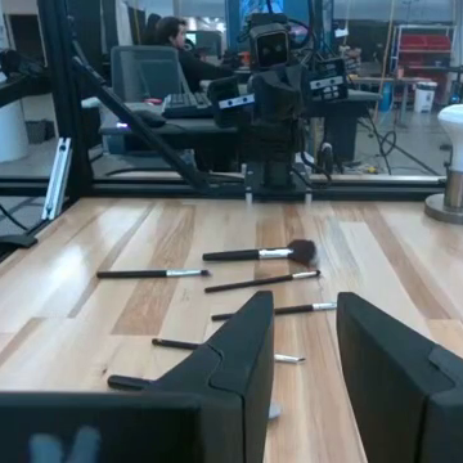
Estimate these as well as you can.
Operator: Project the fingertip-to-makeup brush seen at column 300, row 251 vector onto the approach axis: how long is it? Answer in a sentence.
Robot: Projected onto the approach axis, the distance from the fingertips to the makeup brush seen at column 300, row 251 comes to 402mm.
